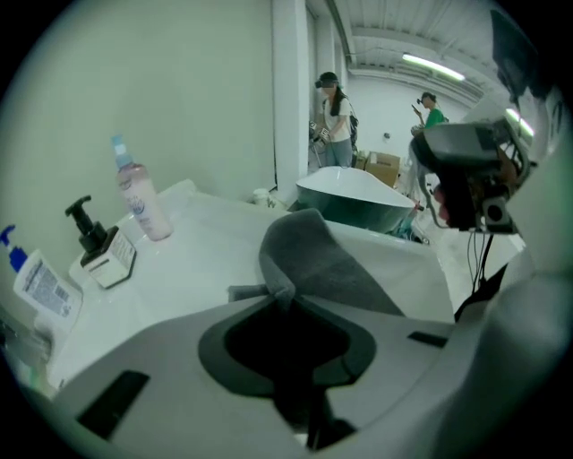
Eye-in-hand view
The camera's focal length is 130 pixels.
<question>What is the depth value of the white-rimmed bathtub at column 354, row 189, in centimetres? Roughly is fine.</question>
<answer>Around 123 centimetres.</answer>
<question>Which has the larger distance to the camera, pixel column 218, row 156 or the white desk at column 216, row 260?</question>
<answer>My answer is pixel column 218, row 156.</answer>
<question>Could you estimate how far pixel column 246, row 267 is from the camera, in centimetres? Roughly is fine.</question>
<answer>Maybe 16 centimetres.</answer>
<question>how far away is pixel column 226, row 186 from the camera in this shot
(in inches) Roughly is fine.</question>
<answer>Estimated at 25 inches.</answer>
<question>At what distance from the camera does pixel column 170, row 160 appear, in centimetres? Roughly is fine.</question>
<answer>The depth is 36 centimetres.</answer>
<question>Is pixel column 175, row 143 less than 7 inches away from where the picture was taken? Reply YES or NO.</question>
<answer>NO</answer>
